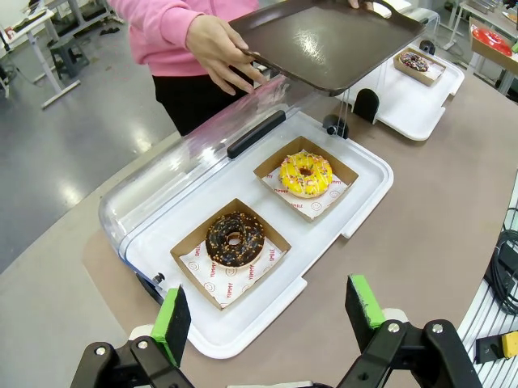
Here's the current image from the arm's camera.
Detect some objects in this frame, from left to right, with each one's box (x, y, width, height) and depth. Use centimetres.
black stool: [50, 38, 40, 41], 236.1 cm
clear plastic lid: [99, 75, 220, 184], 32.7 cm
white plastic tray: [121, 113, 272, 245], 39.6 cm
brown cardboard box: [171, 199, 120, 111], 46.4 cm
chocolate donut: [206, 212, 59, 56], 45.8 cm
brown cardboard box: [253, 137, 106, 84], 52.5 cm
yellow frosted donut: [280, 151, 53, 47], 51.8 cm
white plastic tray: [349, 57, 116, 84], 63.7 cm
brown cardboard box: [393, 48, 52, 38], 68.7 cm
chocolate donut: [400, 53, 28, 19], 71.1 cm

